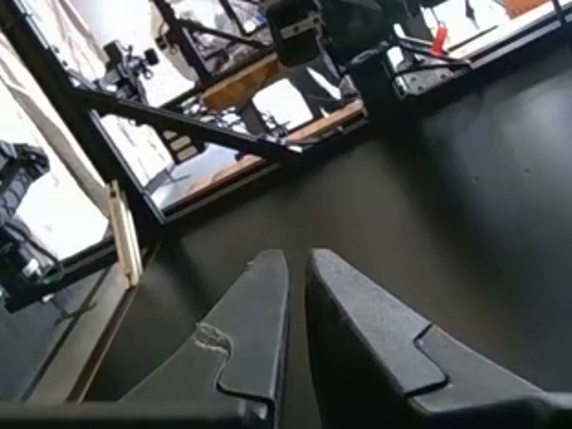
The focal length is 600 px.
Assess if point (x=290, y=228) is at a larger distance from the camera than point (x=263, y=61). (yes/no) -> No.
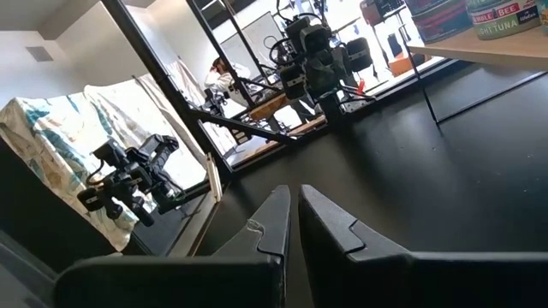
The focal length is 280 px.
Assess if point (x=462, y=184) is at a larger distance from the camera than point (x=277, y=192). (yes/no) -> Yes.
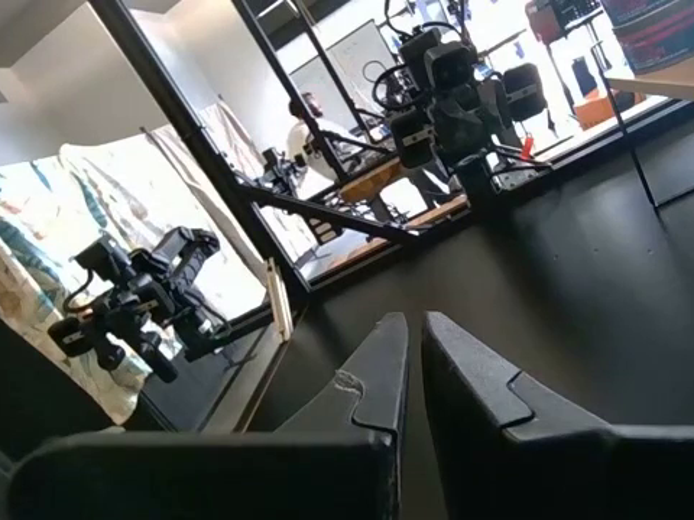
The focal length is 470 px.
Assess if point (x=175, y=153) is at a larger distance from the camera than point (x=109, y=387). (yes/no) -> Yes.
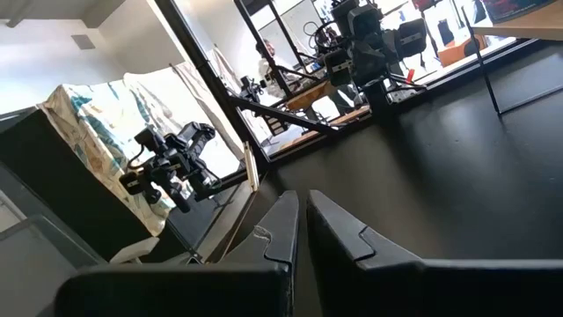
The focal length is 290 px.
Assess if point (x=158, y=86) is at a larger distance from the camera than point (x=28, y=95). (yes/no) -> Yes.
